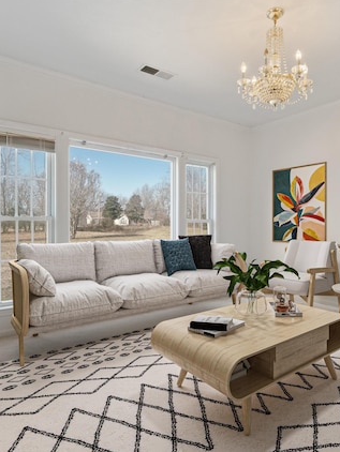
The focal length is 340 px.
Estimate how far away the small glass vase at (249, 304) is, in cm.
243.9
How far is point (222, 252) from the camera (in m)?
4.312
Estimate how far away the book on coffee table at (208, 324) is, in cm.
206.1
